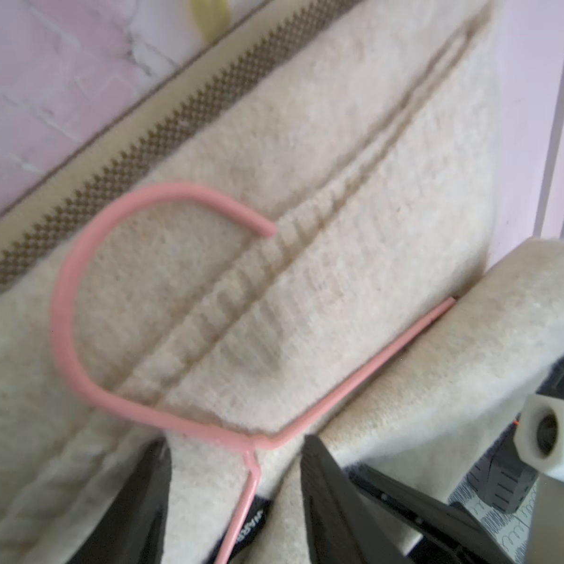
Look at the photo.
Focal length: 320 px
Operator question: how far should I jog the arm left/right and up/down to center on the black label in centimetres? 0.7 cm right / 5.6 cm down
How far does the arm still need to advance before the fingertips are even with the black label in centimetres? Roughly 1.1 cm
